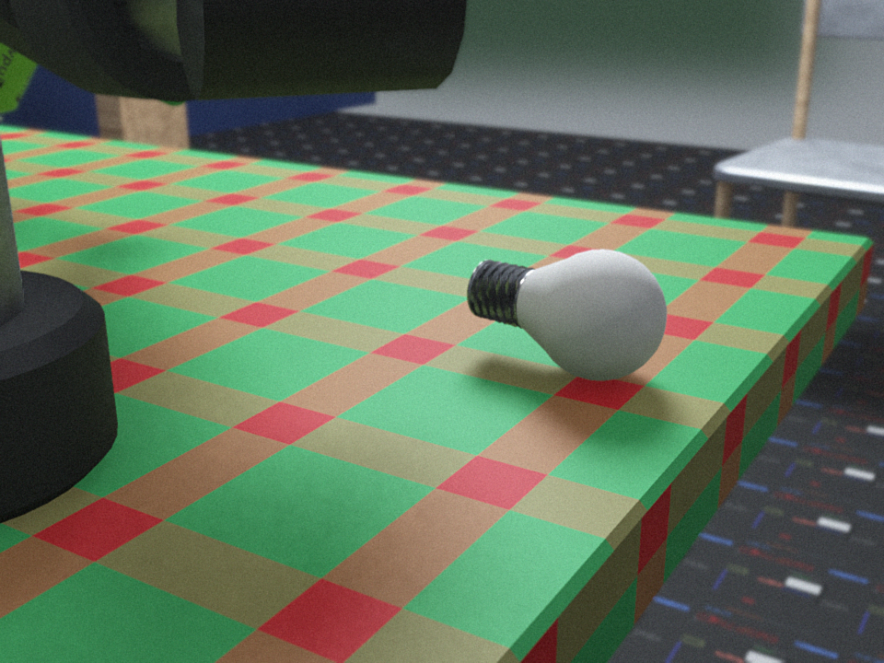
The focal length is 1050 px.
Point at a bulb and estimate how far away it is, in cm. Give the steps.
Pixel: (577, 309)
Opposite edges: (562, 261), (573, 373)
Apparent size = √((573 − 562)² + (373 − 261)²) = 113 px
Actual size ≈ 2.9 cm
Depth = focal length × actual size / apparent size = 1050 × 2.9 / 113 = 26.9 cm
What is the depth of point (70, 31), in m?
0.302
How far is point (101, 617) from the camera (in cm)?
17.8
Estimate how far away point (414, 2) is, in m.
0.245
